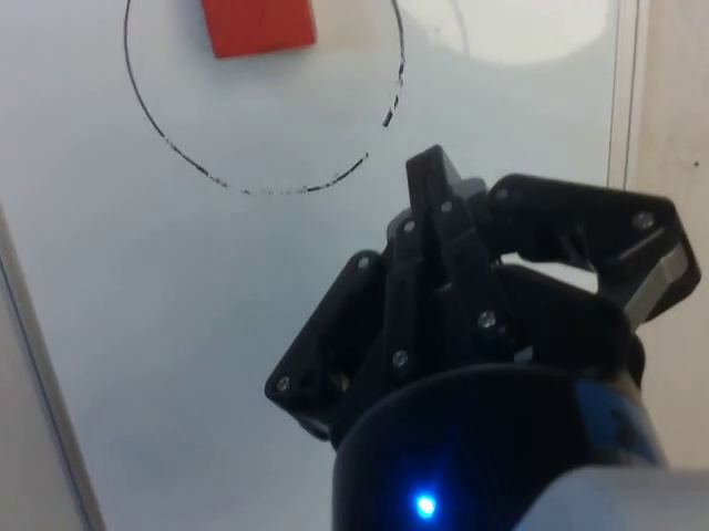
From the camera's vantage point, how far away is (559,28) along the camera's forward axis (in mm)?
373

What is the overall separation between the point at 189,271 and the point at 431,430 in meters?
0.34

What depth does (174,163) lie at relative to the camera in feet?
1.31

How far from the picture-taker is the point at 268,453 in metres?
0.49

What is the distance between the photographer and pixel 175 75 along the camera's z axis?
378 millimetres

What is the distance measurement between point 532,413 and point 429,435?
1.7 centimetres

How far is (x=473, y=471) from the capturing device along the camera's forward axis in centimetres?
10.4

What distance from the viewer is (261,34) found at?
320mm

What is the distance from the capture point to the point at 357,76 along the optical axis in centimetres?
38.0

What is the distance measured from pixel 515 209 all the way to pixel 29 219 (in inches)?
13.21

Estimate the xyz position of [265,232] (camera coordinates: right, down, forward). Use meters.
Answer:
(-0.057, -0.028, 0.419)

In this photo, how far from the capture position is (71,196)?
407 millimetres

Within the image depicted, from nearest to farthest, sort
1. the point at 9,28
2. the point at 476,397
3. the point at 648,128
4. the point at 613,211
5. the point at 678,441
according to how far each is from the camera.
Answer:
the point at 476,397 < the point at 613,211 < the point at 9,28 < the point at 648,128 < the point at 678,441

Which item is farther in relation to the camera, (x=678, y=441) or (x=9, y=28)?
(x=678, y=441)

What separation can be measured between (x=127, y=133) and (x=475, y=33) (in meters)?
0.20

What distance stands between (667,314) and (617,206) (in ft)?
1.08

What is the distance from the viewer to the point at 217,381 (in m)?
0.47

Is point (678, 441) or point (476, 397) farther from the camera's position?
point (678, 441)

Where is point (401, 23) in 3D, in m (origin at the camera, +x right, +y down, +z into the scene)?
(0.025, -0.139, 0.369)

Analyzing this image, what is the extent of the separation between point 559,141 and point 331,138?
0.14 metres

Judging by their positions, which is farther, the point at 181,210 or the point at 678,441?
the point at 678,441

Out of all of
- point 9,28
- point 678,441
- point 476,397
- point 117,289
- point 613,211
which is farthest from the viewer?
point 678,441

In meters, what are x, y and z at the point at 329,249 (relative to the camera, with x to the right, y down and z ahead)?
(-0.017, -0.018, 0.425)
